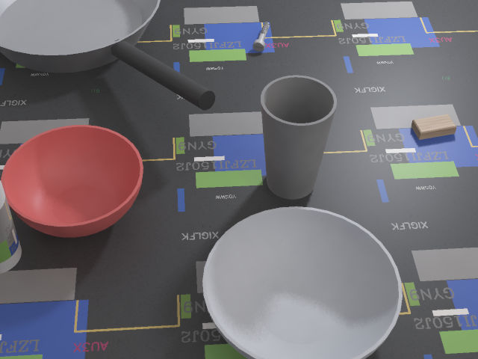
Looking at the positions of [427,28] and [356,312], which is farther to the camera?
[427,28]

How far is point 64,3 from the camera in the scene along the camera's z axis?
103.6cm

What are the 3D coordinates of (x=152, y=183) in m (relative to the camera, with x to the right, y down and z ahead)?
(-0.091, 0.004, 0.821)

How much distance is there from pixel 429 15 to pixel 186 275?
1.727ft

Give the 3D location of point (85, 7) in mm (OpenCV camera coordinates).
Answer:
(-203, -226, 1030)

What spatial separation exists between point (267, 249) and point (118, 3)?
18.20 inches

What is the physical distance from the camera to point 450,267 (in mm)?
752

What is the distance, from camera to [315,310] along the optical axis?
71.1cm

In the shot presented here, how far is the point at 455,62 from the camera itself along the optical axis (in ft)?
3.182

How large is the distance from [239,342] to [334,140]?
11.48 inches

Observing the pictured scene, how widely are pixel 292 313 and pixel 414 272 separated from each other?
0.129 m

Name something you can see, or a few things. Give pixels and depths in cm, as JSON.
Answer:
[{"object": "bowl", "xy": [73, 179], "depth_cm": 81.5}, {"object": "block", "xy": [433, 126], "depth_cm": 87.1}]

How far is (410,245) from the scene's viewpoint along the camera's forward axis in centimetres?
76.9

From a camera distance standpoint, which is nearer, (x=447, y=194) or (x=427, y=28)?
(x=447, y=194)

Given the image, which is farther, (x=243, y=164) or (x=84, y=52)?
(x=84, y=52)

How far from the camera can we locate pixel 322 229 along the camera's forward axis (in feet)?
2.430

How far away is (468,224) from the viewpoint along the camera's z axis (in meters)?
0.790

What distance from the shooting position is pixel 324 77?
3.103 ft
